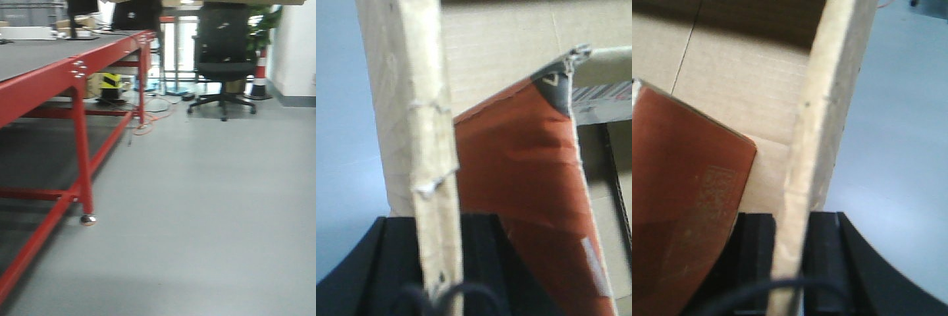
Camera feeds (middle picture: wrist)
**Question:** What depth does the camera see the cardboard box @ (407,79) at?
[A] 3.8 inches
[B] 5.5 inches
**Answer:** [A] 3.8 inches

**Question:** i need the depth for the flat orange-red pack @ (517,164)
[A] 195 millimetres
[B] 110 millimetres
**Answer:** [A] 195 millimetres

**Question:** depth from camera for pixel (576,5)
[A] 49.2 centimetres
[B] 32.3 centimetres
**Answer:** [B] 32.3 centimetres

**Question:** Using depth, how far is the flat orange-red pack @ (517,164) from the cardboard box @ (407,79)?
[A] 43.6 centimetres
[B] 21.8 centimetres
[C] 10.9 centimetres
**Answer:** [C] 10.9 centimetres

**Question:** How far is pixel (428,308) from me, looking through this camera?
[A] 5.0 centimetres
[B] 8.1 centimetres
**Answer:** [B] 8.1 centimetres

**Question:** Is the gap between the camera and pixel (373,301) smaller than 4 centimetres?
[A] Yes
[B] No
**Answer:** [B] No

